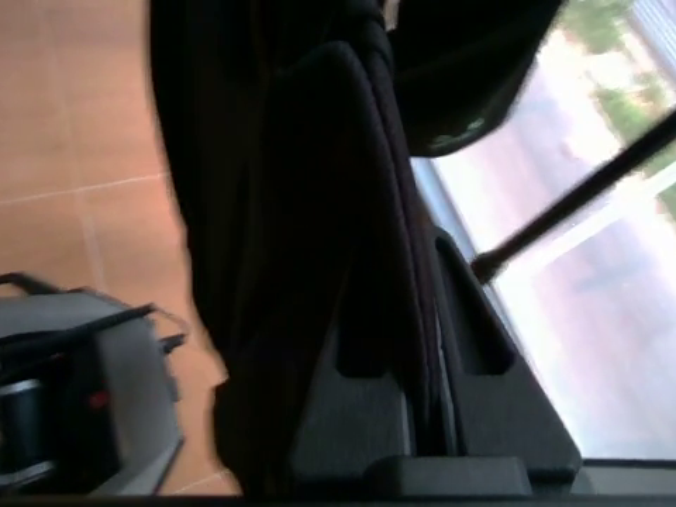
[request] Tell me if the spot at pixel column 31, row 113 is nearer to the camera than 60 centimeters. (Y/N)
[reply] N
[request] How far is the spot at pixel column 142, row 285 from where the picture was taken? In centimeters, please.
[reply] ~113.4 centimeters
[request] what depth is the spot at pixel column 23, row 434 at
In centimeters, please.
[reply] ~82.2 centimeters
[request] Give an estimate of the distance between the spot at pixel column 31, row 113 and the spot at pixel column 23, row 434. In centimeters, please.
[reply] ~84.3 centimeters
[request] From this vantage point, how far off is the spot at pixel column 131, row 359? In centimeters, please.
[reply] ~87.8 centimeters
[request] Between the spot at pixel column 7, row 337 and the spot at pixel column 86, row 235, which is at greater depth?
[reply] The spot at pixel column 86, row 235
